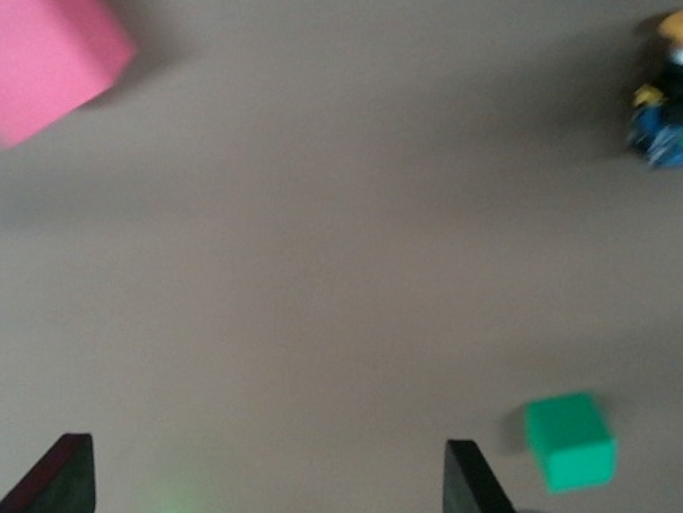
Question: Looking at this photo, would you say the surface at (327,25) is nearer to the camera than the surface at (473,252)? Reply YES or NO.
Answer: YES.

